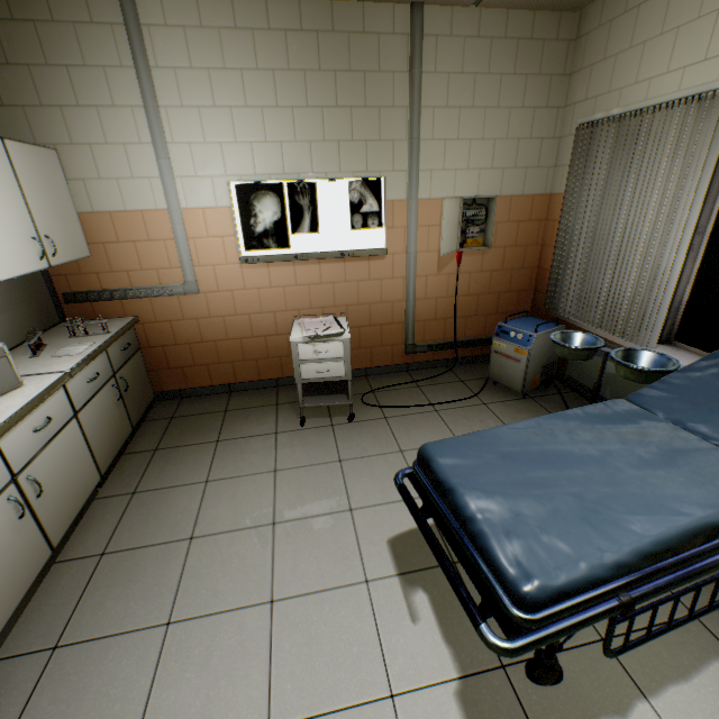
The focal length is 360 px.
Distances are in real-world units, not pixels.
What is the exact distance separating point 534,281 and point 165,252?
12.6 feet

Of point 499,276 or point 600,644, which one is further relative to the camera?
point 499,276

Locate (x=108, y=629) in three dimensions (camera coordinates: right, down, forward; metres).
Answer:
(-1.23, 1.32, 1.76)

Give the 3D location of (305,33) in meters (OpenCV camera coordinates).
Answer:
(-0.43, -2.58, 2.85)

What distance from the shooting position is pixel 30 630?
1769 millimetres

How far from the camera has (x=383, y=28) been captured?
293cm

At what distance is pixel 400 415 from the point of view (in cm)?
340

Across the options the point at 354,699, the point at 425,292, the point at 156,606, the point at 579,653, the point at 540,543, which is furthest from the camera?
the point at 425,292

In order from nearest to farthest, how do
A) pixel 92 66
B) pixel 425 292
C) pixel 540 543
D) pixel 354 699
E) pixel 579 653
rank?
pixel 540 543
pixel 354 699
pixel 579 653
pixel 92 66
pixel 425 292

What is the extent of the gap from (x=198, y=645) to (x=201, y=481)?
116 centimetres

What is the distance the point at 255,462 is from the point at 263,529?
2.23 feet

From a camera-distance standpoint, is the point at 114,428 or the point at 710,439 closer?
the point at 710,439

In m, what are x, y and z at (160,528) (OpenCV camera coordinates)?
(-1.28, 1.08, 2.30)

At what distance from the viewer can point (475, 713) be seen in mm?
1429

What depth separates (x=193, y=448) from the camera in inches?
120

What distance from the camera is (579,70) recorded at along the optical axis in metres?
3.21

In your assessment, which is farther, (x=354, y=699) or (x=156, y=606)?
(x=156, y=606)

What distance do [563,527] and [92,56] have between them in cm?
415

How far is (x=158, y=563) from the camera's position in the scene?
2076 mm

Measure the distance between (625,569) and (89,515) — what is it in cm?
298

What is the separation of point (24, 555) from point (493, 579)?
7.47 feet

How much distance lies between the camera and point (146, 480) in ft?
8.89

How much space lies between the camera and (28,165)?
2.43 m
